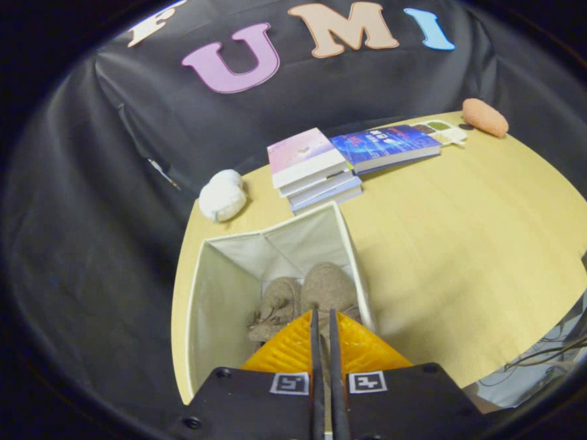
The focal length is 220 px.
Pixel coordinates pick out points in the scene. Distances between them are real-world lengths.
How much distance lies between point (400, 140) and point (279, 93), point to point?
about 18.0 inches
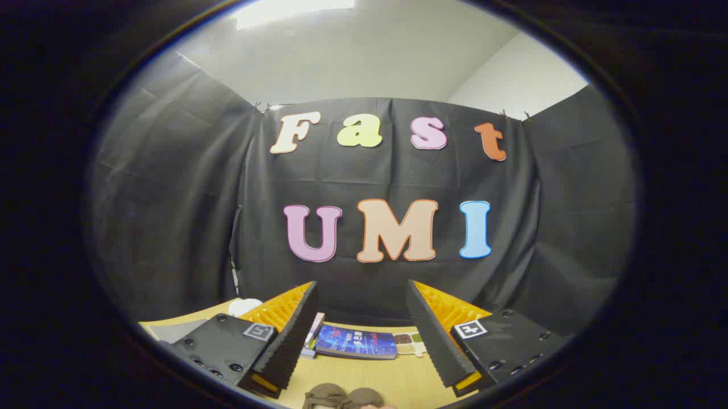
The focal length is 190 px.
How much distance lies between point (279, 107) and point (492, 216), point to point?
about 59.7 inches
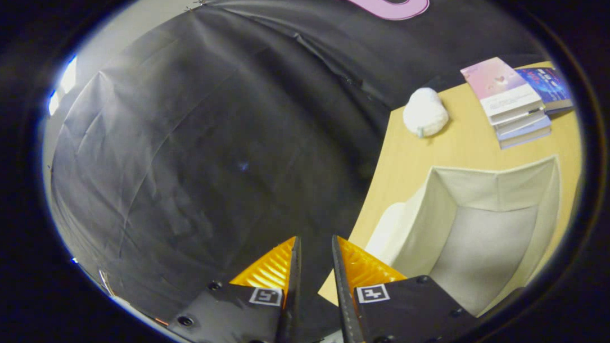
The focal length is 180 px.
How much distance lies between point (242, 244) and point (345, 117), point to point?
about 26.2 inches
